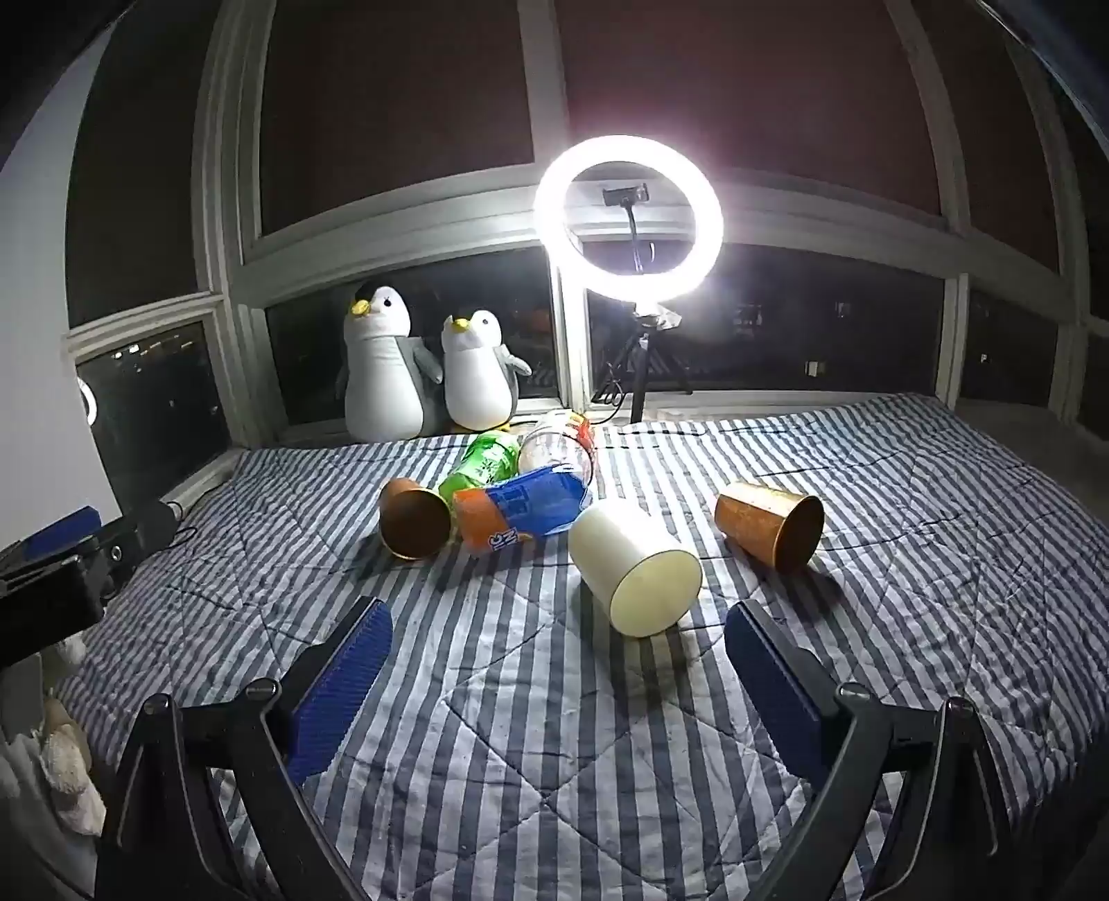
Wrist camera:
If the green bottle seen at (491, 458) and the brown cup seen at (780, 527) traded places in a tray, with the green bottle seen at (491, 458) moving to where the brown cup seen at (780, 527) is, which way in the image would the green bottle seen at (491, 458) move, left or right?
right
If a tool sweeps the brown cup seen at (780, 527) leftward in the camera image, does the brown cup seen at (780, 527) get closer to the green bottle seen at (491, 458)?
yes
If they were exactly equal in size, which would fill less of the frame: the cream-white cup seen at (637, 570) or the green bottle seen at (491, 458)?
the green bottle
